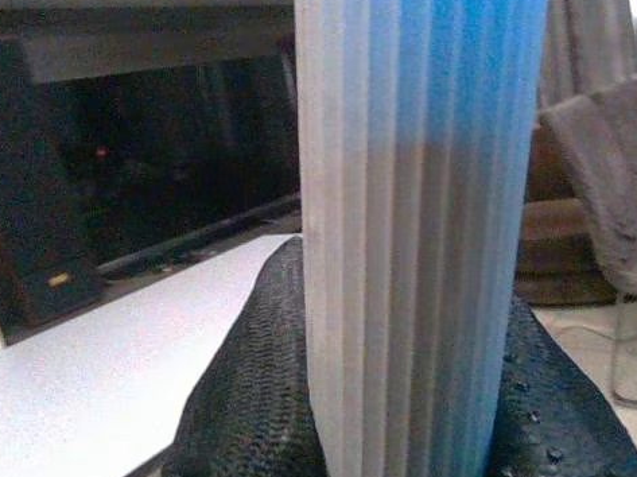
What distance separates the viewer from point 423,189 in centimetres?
6.4

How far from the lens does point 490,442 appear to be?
0.191 ft

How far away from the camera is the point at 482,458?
5.8 cm

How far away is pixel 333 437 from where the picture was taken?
59 millimetres

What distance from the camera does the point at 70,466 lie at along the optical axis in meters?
0.60

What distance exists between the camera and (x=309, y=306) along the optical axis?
58 millimetres

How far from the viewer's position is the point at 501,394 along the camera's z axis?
62 mm
